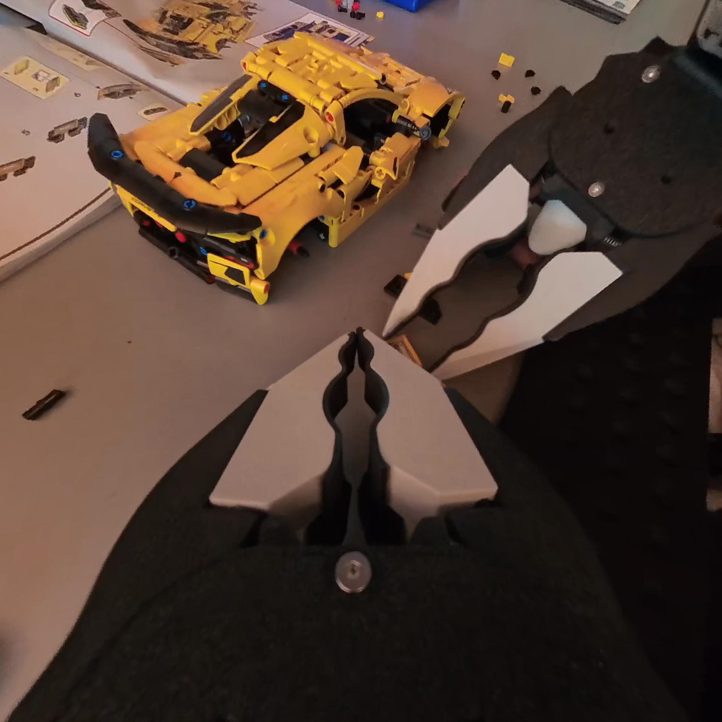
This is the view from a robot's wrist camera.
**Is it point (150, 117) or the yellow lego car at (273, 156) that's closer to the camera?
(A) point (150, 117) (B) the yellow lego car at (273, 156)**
(B) the yellow lego car at (273, 156)

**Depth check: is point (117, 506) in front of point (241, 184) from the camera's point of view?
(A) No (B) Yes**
(B) Yes

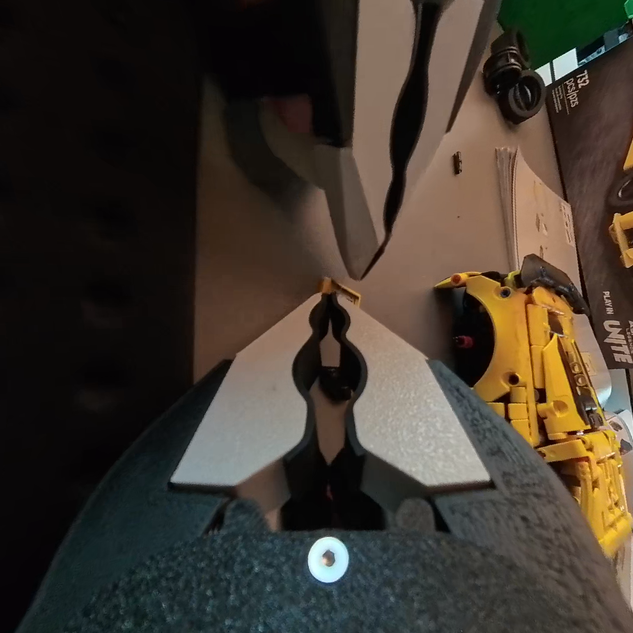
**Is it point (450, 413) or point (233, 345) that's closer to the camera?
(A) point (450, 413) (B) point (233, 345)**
(A) point (450, 413)

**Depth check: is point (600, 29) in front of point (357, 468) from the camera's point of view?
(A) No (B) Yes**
(A) No

